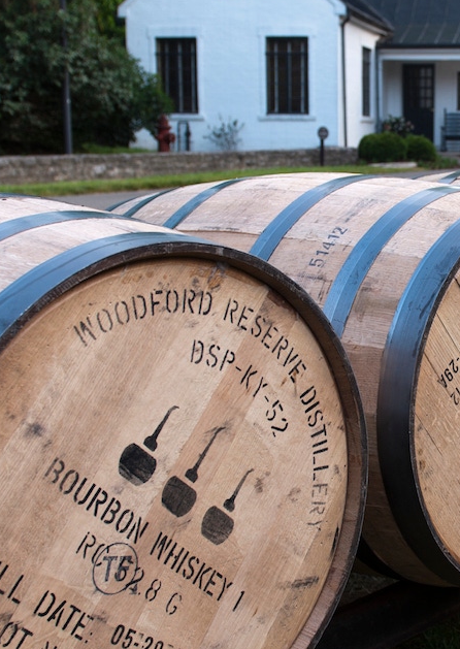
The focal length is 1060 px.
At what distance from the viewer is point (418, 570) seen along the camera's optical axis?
3039 millimetres

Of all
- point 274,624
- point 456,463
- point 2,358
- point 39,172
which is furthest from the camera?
point 39,172

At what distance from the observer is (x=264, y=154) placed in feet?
70.9

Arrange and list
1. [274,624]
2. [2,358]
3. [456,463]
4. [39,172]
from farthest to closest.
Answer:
[39,172], [456,463], [274,624], [2,358]

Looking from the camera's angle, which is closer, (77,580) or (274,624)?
(77,580)

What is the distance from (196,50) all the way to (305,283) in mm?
24153

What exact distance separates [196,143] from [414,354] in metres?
24.3

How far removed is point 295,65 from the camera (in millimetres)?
25785

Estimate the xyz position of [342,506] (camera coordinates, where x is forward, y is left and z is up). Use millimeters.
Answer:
(2559, -272, -437)

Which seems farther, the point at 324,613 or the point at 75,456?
the point at 324,613

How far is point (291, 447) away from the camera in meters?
2.41

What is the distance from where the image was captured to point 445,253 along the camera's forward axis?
2.80m

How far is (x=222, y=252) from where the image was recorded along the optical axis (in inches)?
85.5

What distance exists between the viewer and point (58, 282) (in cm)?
191

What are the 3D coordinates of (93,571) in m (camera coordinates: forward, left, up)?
(2.09, 0.27, -0.48)

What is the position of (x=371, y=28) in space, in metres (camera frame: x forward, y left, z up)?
(27.17, -3.63, 7.58)

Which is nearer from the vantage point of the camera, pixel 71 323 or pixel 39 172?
pixel 71 323

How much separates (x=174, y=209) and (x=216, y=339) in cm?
146

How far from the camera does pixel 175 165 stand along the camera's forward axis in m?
19.3

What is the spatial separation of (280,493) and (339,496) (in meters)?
0.20

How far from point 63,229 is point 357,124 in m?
25.3

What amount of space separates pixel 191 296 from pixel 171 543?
51cm

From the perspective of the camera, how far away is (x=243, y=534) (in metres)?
2.35
